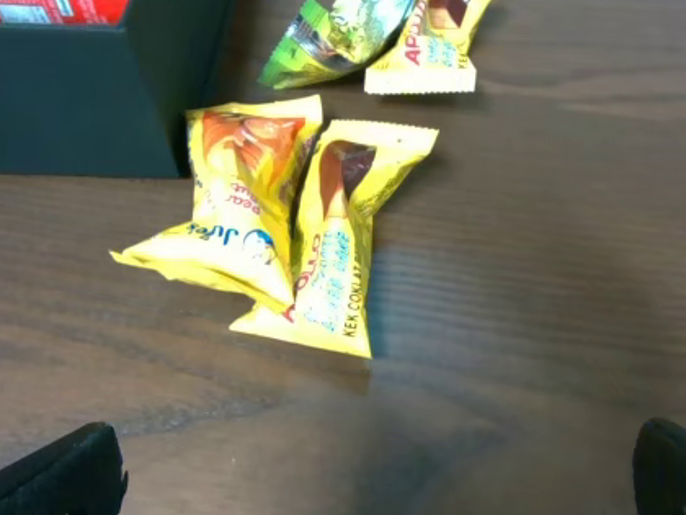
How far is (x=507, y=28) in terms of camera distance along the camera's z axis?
0.314 metres

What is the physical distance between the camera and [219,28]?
303 mm

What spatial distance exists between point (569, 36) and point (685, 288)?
17.2cm

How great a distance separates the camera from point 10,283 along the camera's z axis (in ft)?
0.728

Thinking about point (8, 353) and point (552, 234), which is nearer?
point (8, 353)

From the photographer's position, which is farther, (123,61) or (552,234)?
(552,234)

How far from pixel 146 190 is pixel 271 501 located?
0.148 metres

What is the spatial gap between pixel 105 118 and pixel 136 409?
0.377ft

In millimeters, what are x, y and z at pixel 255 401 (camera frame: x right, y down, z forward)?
(-31, 52, 194)

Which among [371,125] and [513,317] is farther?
[371,125]

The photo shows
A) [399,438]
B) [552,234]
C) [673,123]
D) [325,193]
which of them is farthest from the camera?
[673,123]

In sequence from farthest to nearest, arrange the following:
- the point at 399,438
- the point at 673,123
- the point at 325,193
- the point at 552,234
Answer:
the point at 673,123, the point at 552,234, the point at 325,193, the point at 399,438

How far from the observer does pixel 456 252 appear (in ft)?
0.748

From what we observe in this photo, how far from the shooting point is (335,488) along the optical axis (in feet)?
0.581

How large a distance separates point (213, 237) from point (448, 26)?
0.573 ft

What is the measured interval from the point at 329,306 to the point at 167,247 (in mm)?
60

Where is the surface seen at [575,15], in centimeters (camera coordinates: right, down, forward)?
(14.4, -14.9, 32.2)

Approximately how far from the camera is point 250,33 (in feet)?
1.020

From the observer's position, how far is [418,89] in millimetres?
255

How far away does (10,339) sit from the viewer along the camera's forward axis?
0.208 metres

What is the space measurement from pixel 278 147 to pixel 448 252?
0.084 m

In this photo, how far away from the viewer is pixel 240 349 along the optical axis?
205 millimetres

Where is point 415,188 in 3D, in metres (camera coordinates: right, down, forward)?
(0.034, -0.032, 0.247)
